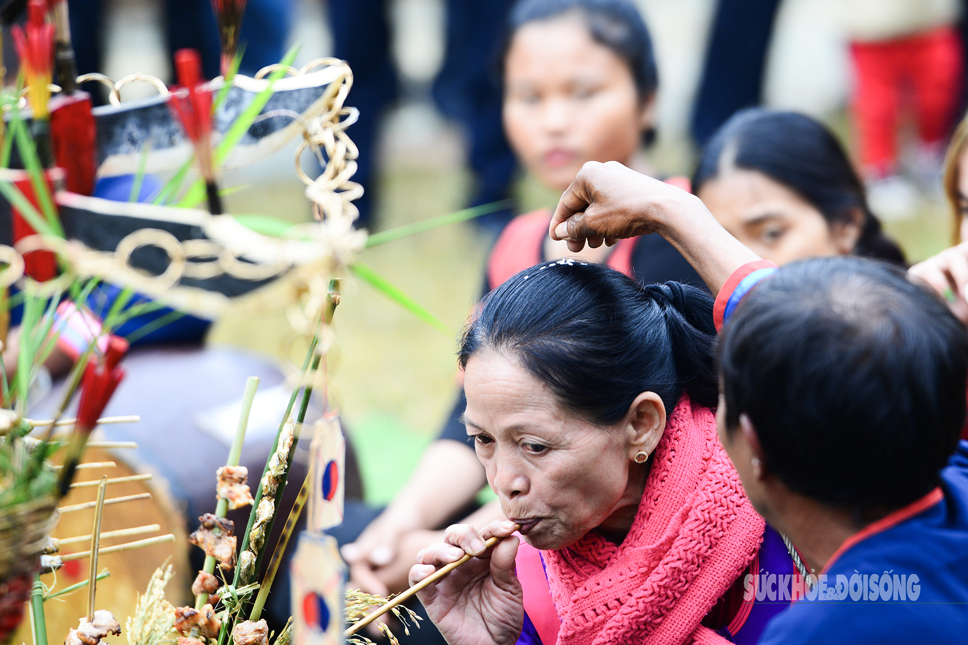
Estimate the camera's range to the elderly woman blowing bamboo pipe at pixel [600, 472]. Roughly 1026 millimetres
